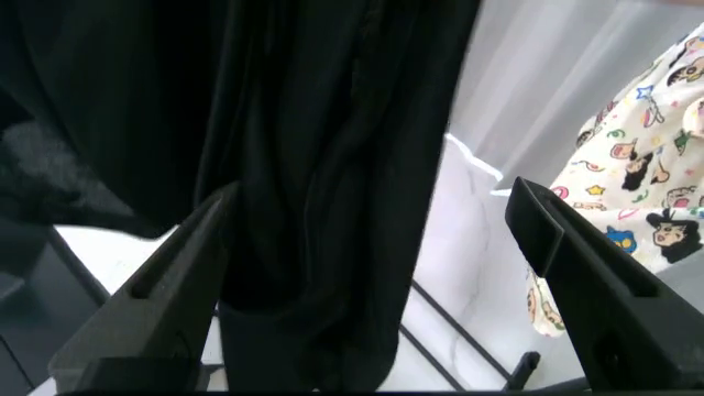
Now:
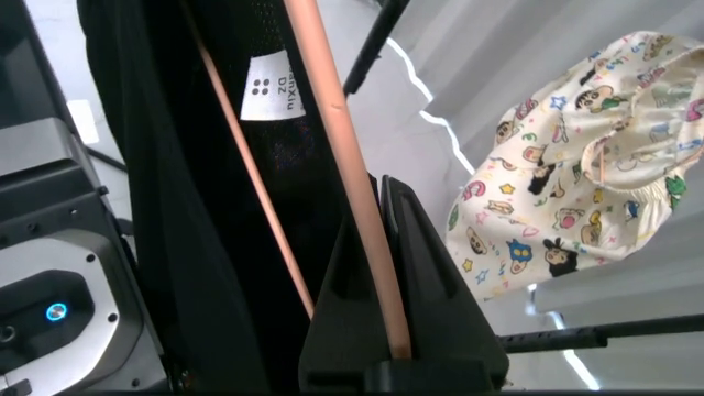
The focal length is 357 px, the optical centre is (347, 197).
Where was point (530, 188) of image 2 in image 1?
[625, 185]
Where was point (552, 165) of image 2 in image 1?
[649, 155]
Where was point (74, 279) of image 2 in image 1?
out of view
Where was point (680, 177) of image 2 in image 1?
out of view
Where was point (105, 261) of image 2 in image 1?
out of view
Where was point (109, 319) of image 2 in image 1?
out of view
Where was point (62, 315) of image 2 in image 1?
out of view
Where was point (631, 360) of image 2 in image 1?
out of view
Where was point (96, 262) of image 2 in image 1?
out of view
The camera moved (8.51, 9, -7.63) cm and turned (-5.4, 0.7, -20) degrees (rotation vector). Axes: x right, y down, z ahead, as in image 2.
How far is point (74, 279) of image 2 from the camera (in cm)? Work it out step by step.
Same point in image 1: out of view, so can't triangulate
Estimated depth ≈ 32.2 cm
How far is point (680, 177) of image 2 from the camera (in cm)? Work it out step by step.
Same point in image 1: out of view, so can't triangulate
Estimated depth ≈ 34.9 cm
